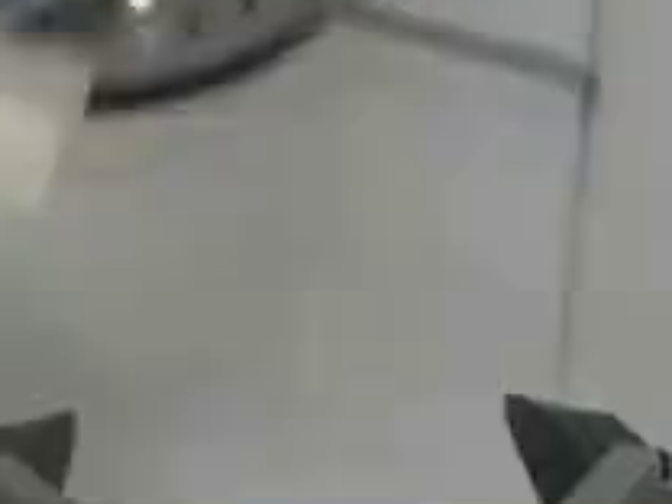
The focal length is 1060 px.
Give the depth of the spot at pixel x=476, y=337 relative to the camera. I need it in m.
0.567 m
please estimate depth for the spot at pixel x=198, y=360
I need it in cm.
50.1 cm
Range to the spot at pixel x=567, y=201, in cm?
60.3 cm
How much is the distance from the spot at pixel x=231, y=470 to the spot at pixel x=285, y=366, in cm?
5.6 cm
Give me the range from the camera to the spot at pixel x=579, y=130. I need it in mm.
611 mm
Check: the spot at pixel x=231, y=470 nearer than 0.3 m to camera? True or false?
false
